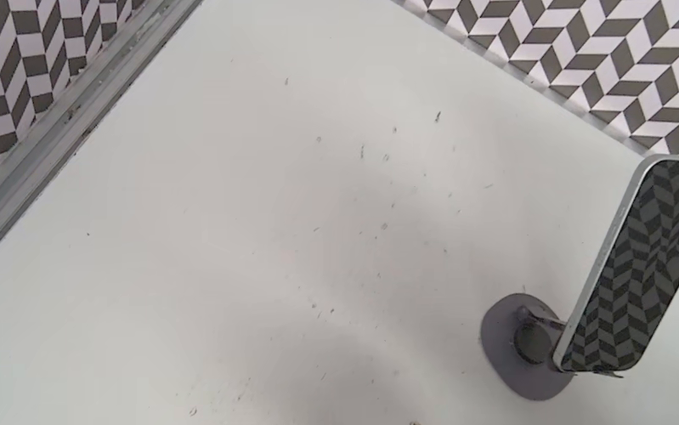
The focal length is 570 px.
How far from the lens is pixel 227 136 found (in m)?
0.49

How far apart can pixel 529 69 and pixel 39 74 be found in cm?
49.3

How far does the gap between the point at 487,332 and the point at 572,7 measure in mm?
321

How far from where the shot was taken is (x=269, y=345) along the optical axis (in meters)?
0.41

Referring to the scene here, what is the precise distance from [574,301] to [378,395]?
0.21 meters

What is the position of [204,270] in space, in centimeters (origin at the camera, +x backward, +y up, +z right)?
(-42.3, -4.4, -10.2)

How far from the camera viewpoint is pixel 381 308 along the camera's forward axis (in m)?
0.46

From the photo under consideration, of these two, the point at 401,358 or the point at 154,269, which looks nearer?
the point at 154,269

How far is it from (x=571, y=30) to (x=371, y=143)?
0.794 ft

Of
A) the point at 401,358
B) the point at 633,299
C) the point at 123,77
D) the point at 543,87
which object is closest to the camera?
the point at 633,299

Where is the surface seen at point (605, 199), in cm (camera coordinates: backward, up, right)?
(-59.8, 0.6, 25.1)

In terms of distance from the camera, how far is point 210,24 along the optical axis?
0.55 m

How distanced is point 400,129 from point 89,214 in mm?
289

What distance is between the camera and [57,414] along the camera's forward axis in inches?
13.36

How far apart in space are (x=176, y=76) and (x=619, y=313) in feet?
1.25

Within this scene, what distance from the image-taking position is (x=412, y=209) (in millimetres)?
516

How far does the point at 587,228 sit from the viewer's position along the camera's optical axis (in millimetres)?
572

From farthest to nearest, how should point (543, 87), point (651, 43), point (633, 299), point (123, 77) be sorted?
point (543, 87) > point (651, 43) > point (123, 77) > point (633, 299)

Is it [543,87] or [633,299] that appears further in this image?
[543,87]

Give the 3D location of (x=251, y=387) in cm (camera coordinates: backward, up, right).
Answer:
(-39.2, -11.9, -6.3)

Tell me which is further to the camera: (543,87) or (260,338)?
(543,87)

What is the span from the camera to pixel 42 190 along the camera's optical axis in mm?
412

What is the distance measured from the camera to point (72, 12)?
49.3cm
